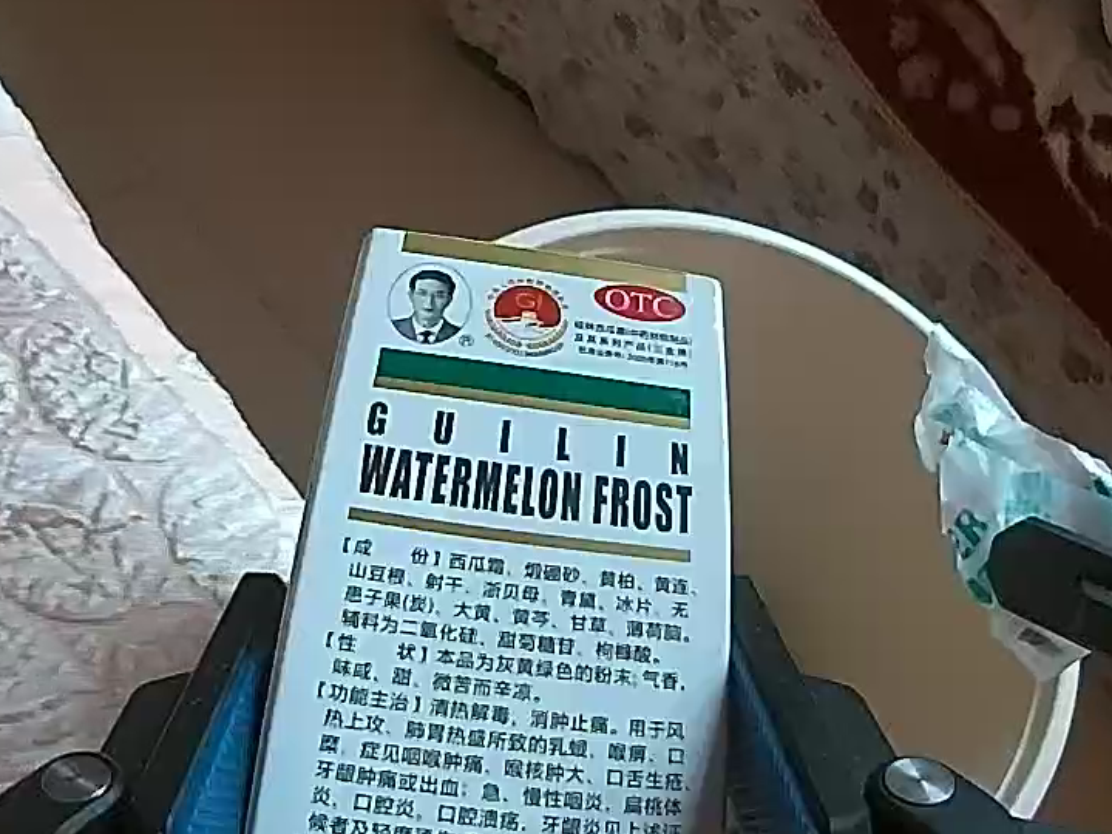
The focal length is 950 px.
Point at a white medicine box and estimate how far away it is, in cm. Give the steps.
Location: (491, 647)
Edges: (276, 639), (730, 676)
Apparent span = sqrt((730 - 276)^2 + (676 - 639)^2) = 456 px
Actual span: about 4.8 cm
Distance = focal length * actual span / apparent span = 950 * 4.8 / 456 = 10.0 cm
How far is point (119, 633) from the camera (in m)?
0.150
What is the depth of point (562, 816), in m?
0.087
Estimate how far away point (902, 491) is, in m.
0.367
